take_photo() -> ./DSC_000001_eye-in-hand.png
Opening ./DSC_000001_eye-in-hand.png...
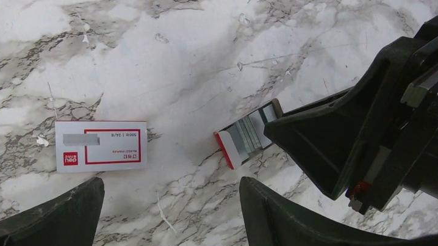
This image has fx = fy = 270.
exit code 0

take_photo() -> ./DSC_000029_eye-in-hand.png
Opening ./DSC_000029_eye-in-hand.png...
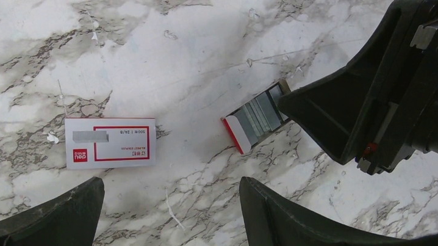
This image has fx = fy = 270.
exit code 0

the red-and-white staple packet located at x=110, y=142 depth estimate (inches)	8.1
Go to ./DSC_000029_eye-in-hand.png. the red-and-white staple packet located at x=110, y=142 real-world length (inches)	2.7
